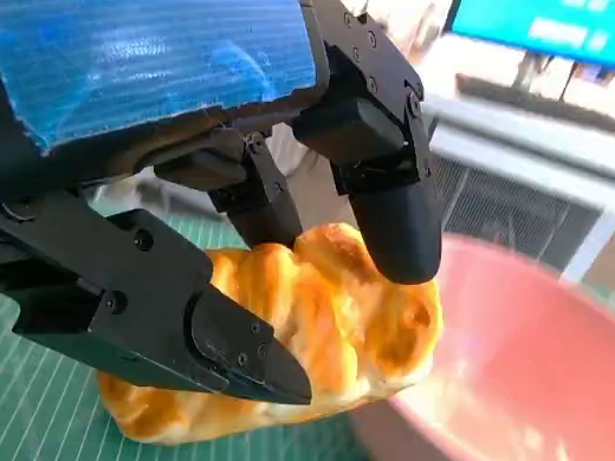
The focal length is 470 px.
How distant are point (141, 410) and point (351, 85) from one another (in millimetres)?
106

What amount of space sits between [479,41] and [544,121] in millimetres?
225

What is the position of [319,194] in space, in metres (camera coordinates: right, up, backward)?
(0.053, 0.160, -2.059)

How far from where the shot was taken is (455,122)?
3.521 feet

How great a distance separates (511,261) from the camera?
333 millimetres

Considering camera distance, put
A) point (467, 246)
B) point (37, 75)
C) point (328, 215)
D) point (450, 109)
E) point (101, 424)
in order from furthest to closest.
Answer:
1. point (328, 215)
2. point (450, 109)
3. point (467, 246)
4. point (101, 424)
5. point (37, 75)

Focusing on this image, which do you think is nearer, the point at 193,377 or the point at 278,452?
the point at 193,377

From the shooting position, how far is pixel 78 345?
76 millimetres

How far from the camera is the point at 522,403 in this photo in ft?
1.051

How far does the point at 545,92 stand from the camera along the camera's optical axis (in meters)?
1.236

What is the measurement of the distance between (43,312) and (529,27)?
3.824 feet

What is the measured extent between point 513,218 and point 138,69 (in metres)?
1.298

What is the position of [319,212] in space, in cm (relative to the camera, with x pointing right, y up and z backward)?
(4.9, 7.6, -191.6)

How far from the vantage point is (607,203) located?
1.016m

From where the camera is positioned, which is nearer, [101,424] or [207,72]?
[207,72]

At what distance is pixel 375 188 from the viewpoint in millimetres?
126

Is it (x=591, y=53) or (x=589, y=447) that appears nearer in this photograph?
(x=589, y=447)

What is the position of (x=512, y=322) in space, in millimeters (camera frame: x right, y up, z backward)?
(145, -65, -336)

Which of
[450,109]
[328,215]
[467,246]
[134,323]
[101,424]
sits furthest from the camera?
[328,215]

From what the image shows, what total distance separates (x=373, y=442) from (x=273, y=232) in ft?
0.407

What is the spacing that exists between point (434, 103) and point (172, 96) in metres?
1.051

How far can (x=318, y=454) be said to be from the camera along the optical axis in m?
0.272

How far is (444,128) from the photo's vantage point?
1.086m
